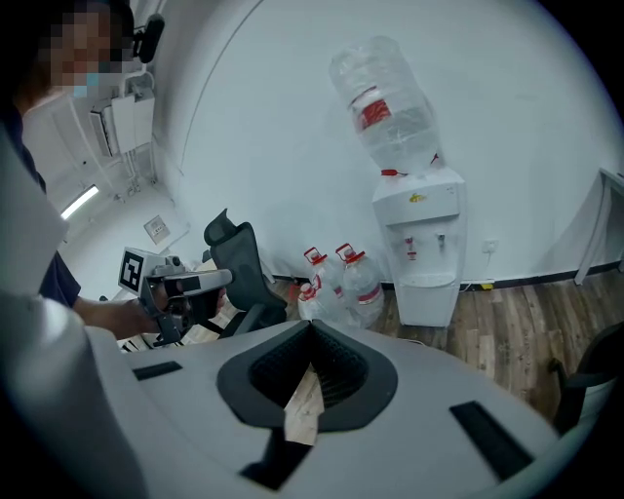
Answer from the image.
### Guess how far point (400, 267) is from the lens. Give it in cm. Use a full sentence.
Point (400, 267) sits 58.1 cm from the camera.

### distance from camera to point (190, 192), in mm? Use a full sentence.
The distance between the lens and point (190, 192) is 1823 mm.

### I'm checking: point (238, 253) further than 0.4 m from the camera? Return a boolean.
true

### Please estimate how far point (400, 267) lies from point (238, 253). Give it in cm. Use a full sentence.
Taking depth into account, point (400, 267) and point (238, 253) are 91.1 cm apart.

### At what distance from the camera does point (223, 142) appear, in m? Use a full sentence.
Point (223, 142) lies at roughly 0.956 m from the camera.

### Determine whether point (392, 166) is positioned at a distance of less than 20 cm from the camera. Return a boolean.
false

